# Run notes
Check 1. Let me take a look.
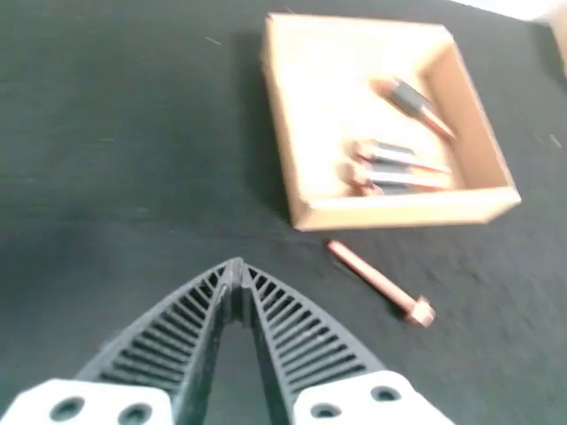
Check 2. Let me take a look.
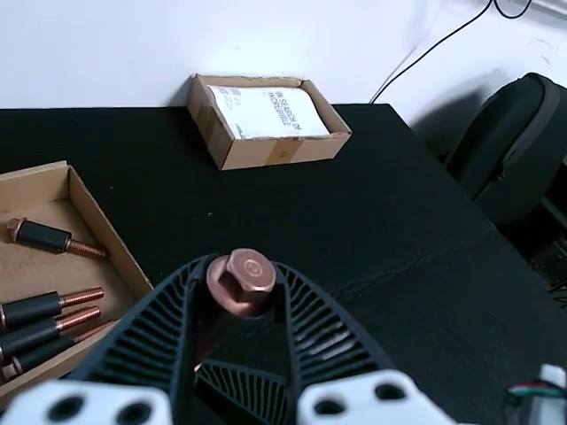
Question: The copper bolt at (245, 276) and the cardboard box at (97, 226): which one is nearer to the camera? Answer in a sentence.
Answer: It's the copper bolt.

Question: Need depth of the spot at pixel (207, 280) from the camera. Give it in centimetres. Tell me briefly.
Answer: About 11.1 cm from the camera.

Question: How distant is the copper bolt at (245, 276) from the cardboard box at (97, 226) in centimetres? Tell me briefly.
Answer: Somewhere around 31.6 cm.

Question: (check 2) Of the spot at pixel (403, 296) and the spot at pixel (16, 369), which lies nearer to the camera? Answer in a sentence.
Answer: The nearer one is the spot at pixel (16, 369).

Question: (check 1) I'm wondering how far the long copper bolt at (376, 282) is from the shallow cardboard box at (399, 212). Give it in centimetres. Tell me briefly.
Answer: 4.7 cm or so.

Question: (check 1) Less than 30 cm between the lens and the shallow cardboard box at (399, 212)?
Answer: Yes

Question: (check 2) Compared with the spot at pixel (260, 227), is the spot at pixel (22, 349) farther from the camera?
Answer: No

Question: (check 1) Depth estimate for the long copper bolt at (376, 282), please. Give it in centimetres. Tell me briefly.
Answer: Maybe 25.4 cm.

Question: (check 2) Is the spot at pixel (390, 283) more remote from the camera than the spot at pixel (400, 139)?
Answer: No

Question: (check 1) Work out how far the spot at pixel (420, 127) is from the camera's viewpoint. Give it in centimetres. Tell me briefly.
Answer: Close to 32.5 cm.

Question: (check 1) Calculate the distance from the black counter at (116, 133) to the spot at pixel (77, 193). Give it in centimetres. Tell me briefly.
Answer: Close to 4.9 cm.

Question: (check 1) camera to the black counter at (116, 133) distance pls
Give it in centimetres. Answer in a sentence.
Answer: The black counter at (116, 133) sits about 26.9 cm away.

